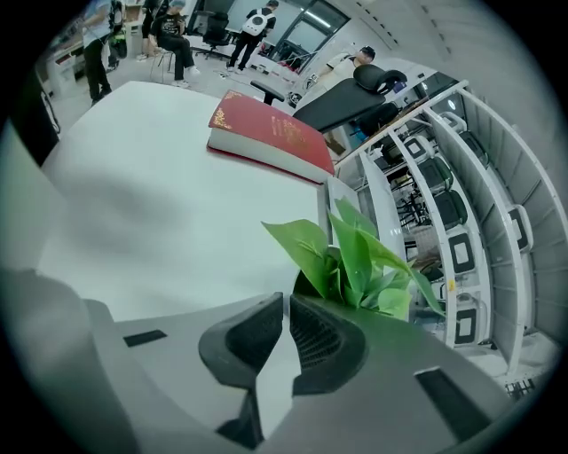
> What's the spatial distance between point x=166, y=214 and point x=287, y=183, in inches? Return JSON.
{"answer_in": 8.9}
> What's the depth to point x=201, y=121, in inches? Return JSON.
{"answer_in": 8.1}
> Measure the straight-line distance from point x=201, y=121 to point x=275, y=244. Measure in inches. Return JSON.
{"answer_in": 11.6}
> I'd like to know the distance between point x=246, y=256 and point x=359, y=138. Measure in inches. Return JSON.
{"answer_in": 143.8}
> Need depth of point x=287, y=183 from the camera. Measure in inches. Return JSON.
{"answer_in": 11.0}
> Depth check: is point x=275, y=244 in front of point x=166, y=214 from the camera's point of view? Return JSON.
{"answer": false}
> Tell me the distance from the viewpoint to point x=246, y=256. Measure in inches. Return JSON.
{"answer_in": 7.4}
